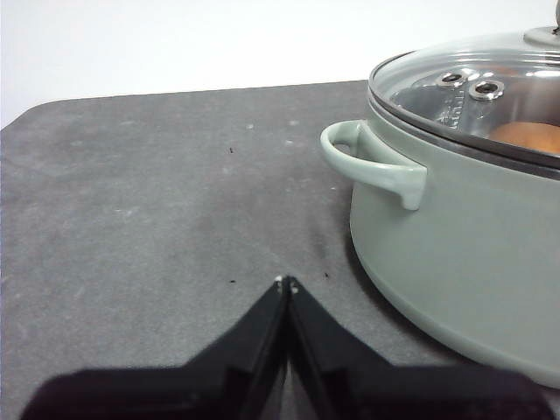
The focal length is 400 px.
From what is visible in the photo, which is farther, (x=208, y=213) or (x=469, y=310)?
(x=208, y=213)

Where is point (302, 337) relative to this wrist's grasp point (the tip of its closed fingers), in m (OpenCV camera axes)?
(0.004, 0.002, -0.042)

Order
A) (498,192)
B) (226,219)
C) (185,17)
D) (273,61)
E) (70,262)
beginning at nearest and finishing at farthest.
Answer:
(498,192), (70,262), (226,219), (185,17), (273,61)

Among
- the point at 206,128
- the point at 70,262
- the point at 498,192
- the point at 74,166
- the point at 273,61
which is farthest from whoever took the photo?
the point at 273,61

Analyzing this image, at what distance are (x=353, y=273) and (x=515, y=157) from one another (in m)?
0.171

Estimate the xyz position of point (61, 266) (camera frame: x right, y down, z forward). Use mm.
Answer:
(-187, 47, 332)

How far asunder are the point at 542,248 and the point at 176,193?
0.343m

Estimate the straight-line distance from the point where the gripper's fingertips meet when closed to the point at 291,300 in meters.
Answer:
0.022

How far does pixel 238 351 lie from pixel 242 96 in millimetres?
652

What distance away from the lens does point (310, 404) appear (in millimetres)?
86

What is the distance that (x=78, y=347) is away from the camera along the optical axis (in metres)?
0.264

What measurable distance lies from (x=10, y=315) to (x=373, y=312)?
26.2 cm

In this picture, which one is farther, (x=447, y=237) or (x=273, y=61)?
(x=273, y=61)

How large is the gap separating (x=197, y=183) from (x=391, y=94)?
0.253m

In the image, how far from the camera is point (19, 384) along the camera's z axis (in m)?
0.242

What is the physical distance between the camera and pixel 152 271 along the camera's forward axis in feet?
1.063

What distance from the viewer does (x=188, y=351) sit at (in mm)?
259

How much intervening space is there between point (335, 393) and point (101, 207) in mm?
398

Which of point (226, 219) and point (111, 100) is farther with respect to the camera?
point (111, 100)

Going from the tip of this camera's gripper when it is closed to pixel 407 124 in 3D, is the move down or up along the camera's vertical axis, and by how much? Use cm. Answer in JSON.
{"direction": "up", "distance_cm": 7.1}

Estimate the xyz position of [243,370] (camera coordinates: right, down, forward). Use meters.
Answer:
(-0.008, 0.028, 0.071)

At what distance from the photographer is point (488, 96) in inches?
10.55

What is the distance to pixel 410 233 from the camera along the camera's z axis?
0.222 m

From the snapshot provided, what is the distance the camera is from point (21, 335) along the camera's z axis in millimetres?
273

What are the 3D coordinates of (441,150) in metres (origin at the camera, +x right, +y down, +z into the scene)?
(0.072, -0.028, 0.186)

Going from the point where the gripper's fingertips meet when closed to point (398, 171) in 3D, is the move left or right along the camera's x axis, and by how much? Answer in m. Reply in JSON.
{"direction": "right", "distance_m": 0.056}

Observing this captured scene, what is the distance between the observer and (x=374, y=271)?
265mm
